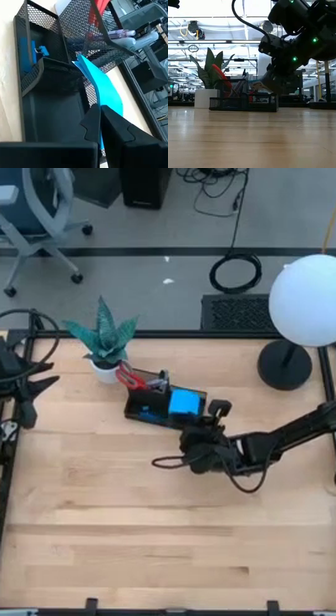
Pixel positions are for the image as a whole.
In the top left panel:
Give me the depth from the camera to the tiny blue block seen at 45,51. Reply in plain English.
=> Close to 21.6 cm.
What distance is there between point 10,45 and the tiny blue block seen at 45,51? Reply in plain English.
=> About 4.6 cm, straight-line.
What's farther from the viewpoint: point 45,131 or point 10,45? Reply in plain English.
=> That's point 10,45.
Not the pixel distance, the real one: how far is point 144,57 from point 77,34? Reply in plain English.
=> Close to 216.5 cm.
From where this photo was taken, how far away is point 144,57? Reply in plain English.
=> I'd say 214.7 cm.
